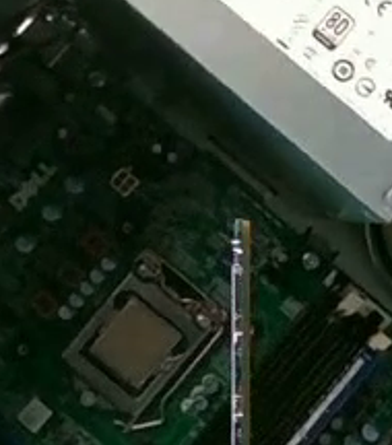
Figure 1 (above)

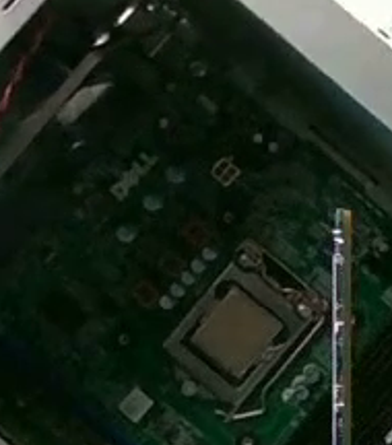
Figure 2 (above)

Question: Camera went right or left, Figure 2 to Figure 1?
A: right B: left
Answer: A: right

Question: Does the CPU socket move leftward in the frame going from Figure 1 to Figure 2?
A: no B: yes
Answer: A: no

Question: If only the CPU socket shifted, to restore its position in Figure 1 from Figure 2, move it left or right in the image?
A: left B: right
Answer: A: left

